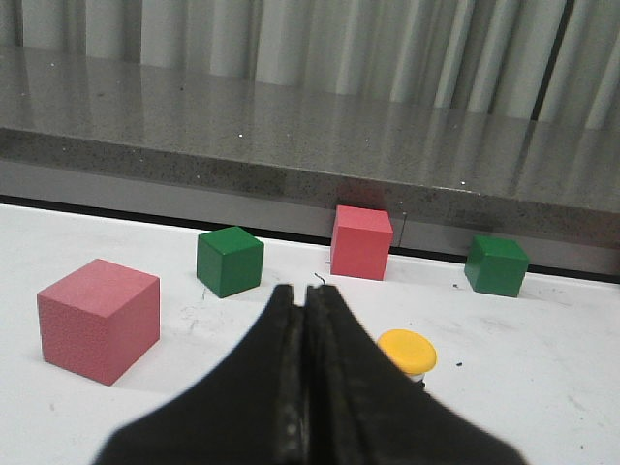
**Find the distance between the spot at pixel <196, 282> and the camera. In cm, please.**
48.1 centimetres

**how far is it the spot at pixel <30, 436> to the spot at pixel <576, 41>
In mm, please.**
1222 millimetres

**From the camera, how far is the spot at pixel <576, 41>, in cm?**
108.3 centimetres

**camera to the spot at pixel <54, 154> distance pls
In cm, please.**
56.7 centimetres

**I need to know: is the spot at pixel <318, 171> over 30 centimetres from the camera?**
yes

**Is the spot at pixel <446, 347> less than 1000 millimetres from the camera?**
yes

